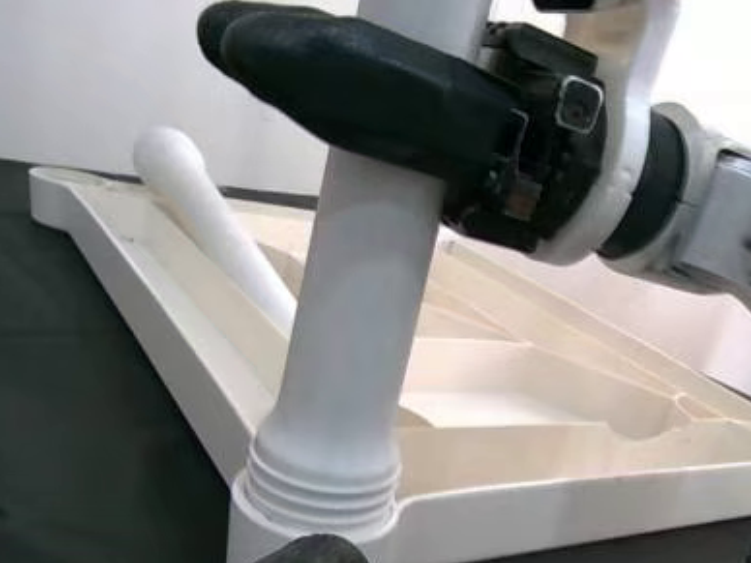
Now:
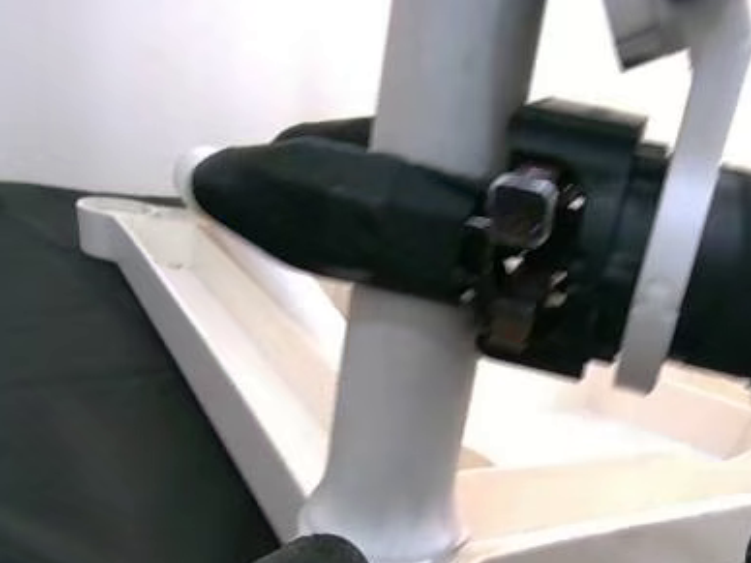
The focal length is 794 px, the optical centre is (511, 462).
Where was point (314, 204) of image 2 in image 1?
moved
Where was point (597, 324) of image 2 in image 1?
moved
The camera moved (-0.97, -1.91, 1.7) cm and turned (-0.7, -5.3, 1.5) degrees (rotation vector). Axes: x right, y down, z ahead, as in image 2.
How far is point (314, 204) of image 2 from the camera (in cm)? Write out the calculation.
In image 1: it moved, so can't triangulate
Estimated depth ≈ 18.0 cm
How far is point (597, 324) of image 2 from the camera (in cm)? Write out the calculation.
In image 1: it moved, so can't triangulate
Estimated depth ≈ 17.9 cm
